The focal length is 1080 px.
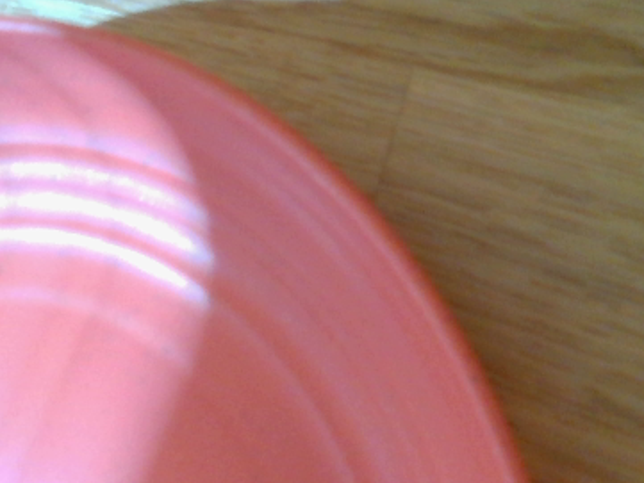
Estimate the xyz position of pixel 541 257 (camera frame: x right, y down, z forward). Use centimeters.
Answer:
(3.2, 0.2, 16.4)

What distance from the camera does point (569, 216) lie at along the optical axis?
0.535 feet

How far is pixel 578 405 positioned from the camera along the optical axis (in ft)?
0.523

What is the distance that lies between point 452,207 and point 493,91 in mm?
19

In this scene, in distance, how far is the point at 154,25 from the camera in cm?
18.9

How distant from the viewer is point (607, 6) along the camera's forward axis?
16.6cm

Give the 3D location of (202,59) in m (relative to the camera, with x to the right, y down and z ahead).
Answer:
(-0.020, -0.031, 0.185)

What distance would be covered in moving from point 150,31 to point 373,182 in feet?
0.163

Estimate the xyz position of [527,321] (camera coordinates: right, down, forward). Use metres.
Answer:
(0.030, 0.012, 0.163)

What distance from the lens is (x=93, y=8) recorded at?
19.4cm

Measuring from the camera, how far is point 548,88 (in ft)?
0.546

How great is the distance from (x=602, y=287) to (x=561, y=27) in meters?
0.040

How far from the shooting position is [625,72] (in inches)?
6.44

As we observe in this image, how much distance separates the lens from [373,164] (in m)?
0.173

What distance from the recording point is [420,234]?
6.67 inches
